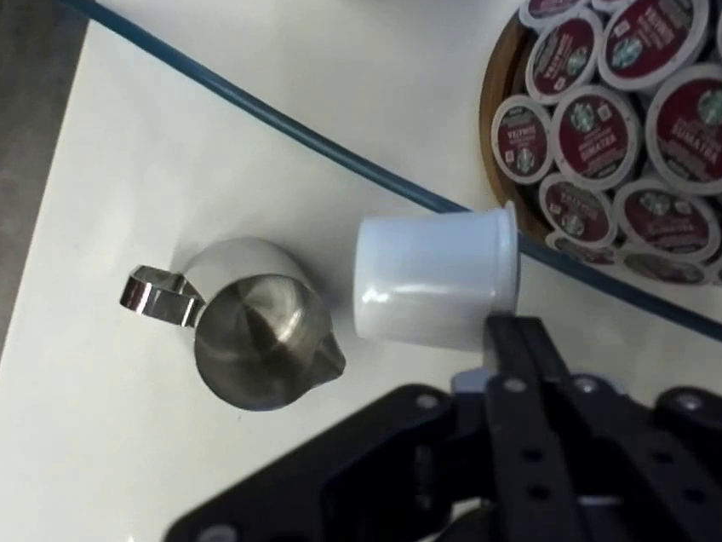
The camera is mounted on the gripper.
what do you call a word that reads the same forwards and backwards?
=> a word that reads the same both ways is called a palindrome.
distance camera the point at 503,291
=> 17.0 cm, roughly.
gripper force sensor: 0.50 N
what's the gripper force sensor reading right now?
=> it reads 0.50 N
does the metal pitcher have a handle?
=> yes, it does
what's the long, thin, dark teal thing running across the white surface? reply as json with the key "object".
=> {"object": "cable"}
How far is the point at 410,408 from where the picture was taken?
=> I'd estimate 11.6 cm.
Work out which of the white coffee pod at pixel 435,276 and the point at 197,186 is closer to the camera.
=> It looks like the white coffee pod at pixel 435,276 is nearer.
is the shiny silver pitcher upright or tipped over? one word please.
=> upright
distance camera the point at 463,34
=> Maybe 38.8 cm.
